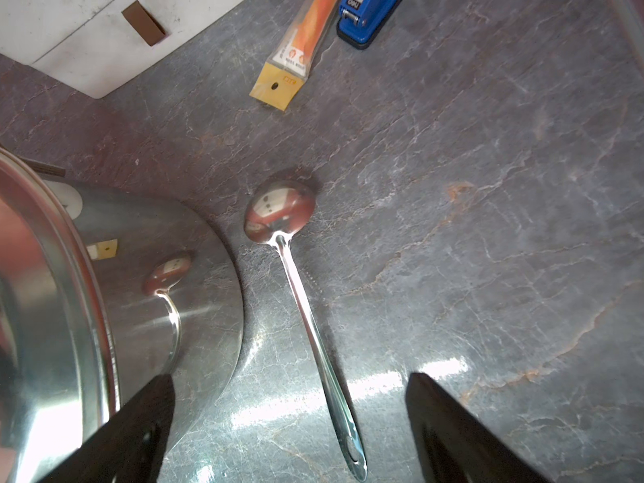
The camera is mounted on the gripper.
In the picture from the camera on the wrist, what's the up/down difference between the orange-and-tan packet at pixel (x=293, y=62) and the gripper's direction line?
a. 4in down b. 4in up
b

Measure how far the spoon at pixel (x=306, y=309) is from the gripper's fingertips.
a. 3in b. 4in c. 7in
c

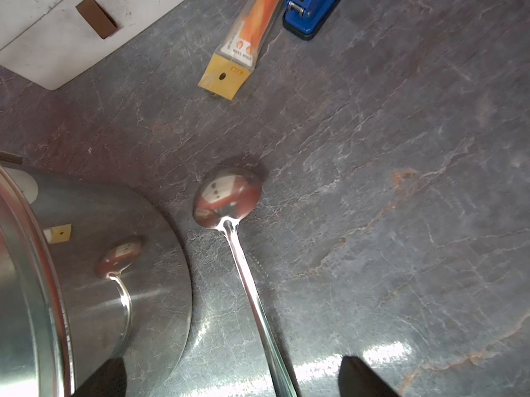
In the picture from the camera on the wrist, what's the up/down difference between the orange-and-tan packet at pixel (x=242, y=42) and the gripper's direction line?
a. 5in up b. 5in down
a

Measure how far the long silver spoon at pixel (x=254, y=302) is from the gripper's fingertips.
a. 7in b. 4in
a

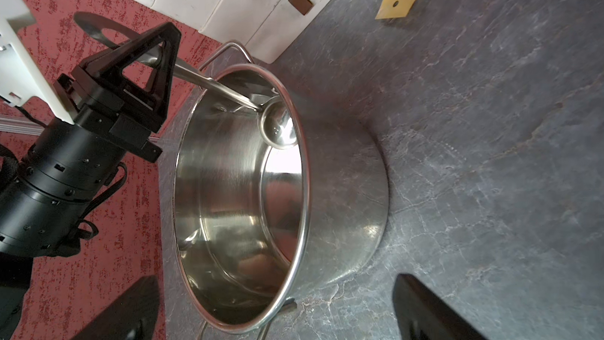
Measure how far the long silver spoon at pixel (x=212, y=84) is from the gripper's fingertips.
a. 2in b. 9in c. 3in d. 6in
b

